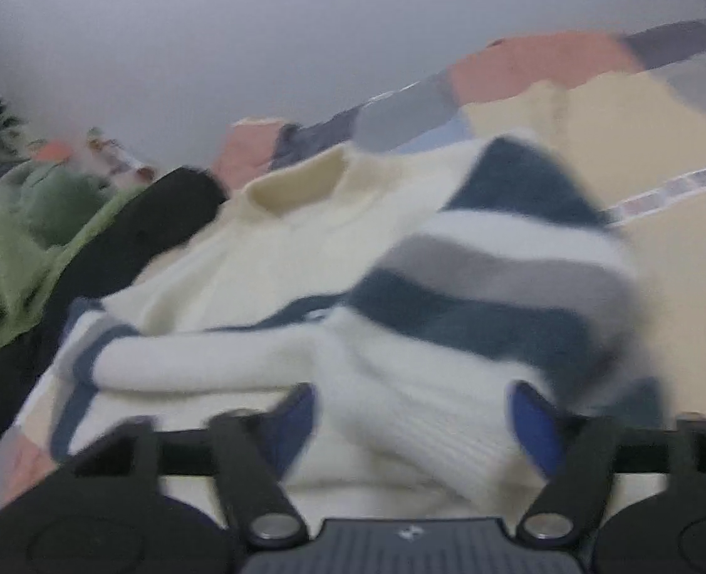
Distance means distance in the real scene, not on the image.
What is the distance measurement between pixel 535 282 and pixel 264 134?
24.87 inches

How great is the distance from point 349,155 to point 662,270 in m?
0.308

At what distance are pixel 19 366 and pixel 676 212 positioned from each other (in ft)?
2.510

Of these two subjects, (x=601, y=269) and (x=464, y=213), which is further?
(x=464, y=213)

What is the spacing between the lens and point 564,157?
1.175 ft

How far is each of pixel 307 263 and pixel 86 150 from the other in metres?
1.978

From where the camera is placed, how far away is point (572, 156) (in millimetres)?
354

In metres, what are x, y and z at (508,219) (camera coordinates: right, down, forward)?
(0.093, -0.041, 0.268)

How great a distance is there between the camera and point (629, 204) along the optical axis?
284 mm

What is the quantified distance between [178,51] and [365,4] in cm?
74.5

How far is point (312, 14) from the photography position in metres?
1.412

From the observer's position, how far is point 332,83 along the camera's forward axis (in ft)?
5.160

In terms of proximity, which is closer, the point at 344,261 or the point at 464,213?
the point at 464,213

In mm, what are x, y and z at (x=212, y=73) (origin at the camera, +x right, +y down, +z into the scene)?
(-558, -806, 1600)

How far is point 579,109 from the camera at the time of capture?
1.313ft

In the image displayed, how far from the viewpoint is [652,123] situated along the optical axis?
33.6 centimetres

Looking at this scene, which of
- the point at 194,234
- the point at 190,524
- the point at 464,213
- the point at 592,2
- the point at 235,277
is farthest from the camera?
the point at 592,2

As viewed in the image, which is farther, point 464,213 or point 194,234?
point 194,234

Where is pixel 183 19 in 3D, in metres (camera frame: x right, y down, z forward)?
(-0.669, -0.988, 1.469)

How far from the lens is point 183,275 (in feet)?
1.536

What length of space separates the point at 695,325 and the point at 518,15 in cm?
148.4

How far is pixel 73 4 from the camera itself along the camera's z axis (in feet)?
4.672

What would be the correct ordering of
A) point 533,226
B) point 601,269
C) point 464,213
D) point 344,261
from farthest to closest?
point 344,261, point 464,213, point 533,226, point 601,269
